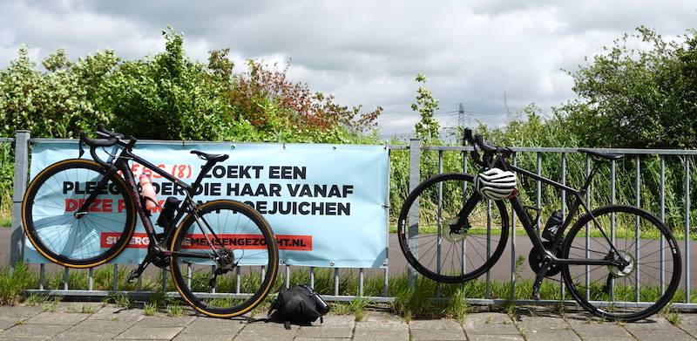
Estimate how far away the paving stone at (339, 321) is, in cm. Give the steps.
Edge pixels: (320, 324), (354, 322)
Actual size: about 27.2 cm
Apparent size = sqrt((354 - 320)^2 + (324 - 322)^2) = 34 px
Focal length: about 720 px
Distance = focal length * actual size / apparent size = 720 * 27.2 / 34 = 576.0 cm
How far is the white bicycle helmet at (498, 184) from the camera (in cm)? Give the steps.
Edge pixels: (475, 183), (517, 183)
Actual size: about 32.3 cm
Apparent size = 517 - 475 = 42 px
Distance = focal length * actual size / apparent size = 720 * 32.3 / 42 = 553.7 cm
